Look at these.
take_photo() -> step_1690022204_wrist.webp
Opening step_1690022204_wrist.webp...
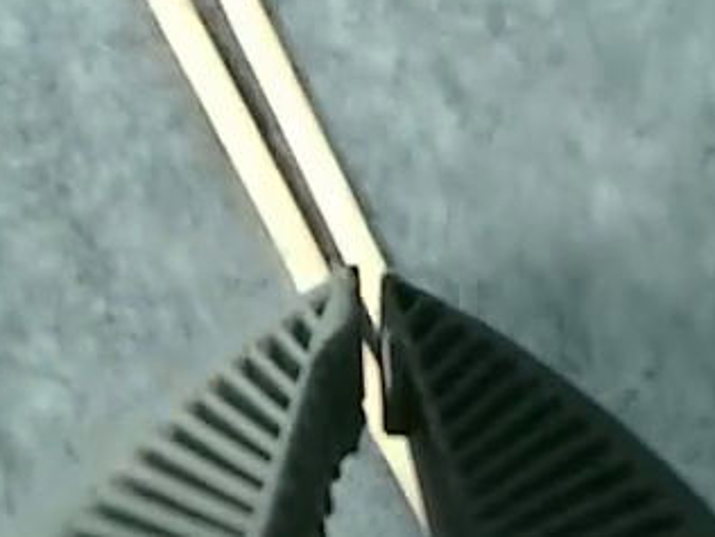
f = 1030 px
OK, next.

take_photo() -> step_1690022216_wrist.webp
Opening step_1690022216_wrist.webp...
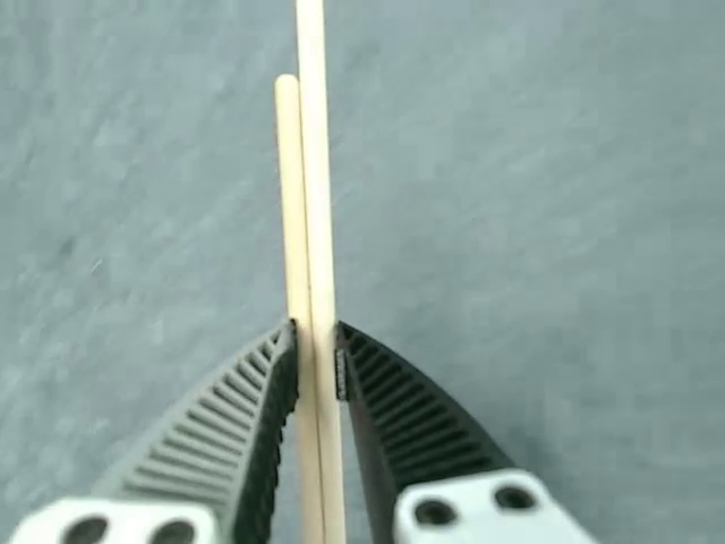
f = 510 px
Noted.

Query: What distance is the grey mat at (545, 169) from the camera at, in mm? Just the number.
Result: 243
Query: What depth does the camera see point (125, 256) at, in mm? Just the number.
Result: 214
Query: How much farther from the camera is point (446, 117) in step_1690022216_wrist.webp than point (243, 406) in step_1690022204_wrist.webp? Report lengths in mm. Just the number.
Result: 134
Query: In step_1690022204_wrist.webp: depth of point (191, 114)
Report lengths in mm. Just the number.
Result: 147
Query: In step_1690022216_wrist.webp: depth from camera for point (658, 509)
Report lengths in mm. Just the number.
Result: 229
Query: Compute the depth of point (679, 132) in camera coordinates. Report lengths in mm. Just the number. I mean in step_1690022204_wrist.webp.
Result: 140
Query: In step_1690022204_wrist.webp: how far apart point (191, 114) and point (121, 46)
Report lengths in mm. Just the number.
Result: 13
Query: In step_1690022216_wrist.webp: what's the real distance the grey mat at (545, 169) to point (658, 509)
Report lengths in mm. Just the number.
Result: 161
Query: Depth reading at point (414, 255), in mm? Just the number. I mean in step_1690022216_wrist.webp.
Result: 226
